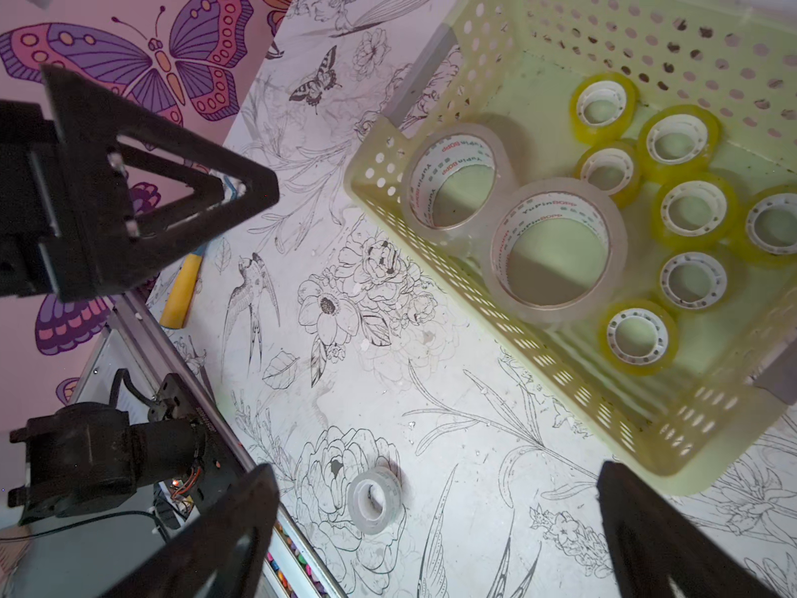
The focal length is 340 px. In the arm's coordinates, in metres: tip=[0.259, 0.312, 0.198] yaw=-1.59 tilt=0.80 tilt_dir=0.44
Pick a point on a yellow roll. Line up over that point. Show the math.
Yellow roll: pixel (612, 88)
Where the gripper would land: (540, 420)
Gap right in the image ≈ 0.072 m
Gap up in the image ≈ 0.240 m
Image right, in the arm's axes = (cos(yaw), sin(yaw)) = (cos(-1.59), sin(-1.59)) = (-0.019, -1.000)
Image up, in the arm's axes = (-sin(yaw), cos(yaw)) = (1.000, -0.019)
Move = gap right · image right + gap up · image up = 0.072 · (-0.019, -1.000) + 0.240 · (1.000, -0.019) = (0.239, -0.077) m
Target = tip + move = (0.259, 0.312) + (0.239, -0.077) = (0.498, 0.235) m
Distance to move = √(0.239² + (-0.077)²) = 0.251 m
Lined up to begin with (within 0.02 m)? 0.251 ≥ 0.02, so no
